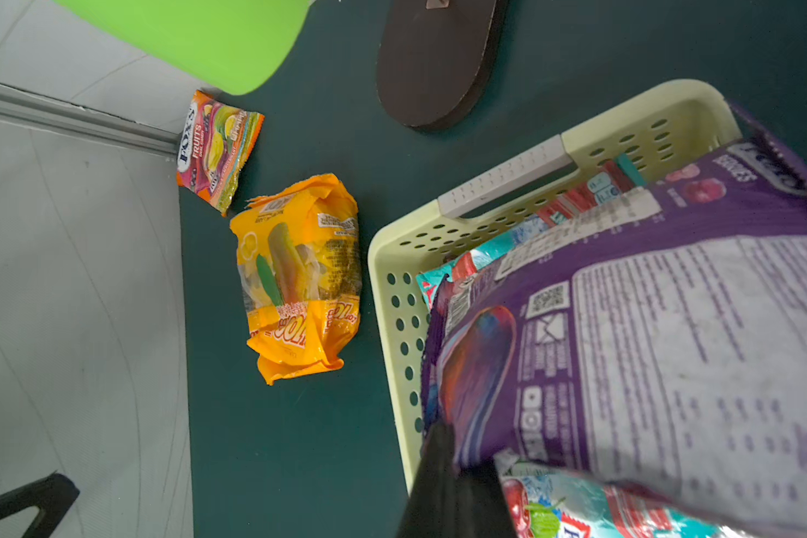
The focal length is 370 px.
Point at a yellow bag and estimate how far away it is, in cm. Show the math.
Location: (297, 229)
Endpoints: (289, 187), (316, 372)
Size in pixels = √((316 - 289)² + (372 - 187)²) = 187 px
Physical size ≈ 16.5 cm
Distance from the camera = focal length × physical size / size in pixels = 370 × 16.5 / 187 = 32.6 cm
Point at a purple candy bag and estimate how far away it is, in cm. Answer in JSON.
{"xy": [697, 318], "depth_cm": 8.5}
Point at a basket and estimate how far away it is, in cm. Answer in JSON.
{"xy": [664, 127], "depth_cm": 17.6}
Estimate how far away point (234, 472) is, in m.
0.450
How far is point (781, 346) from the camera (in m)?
0.075
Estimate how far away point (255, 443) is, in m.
0.434
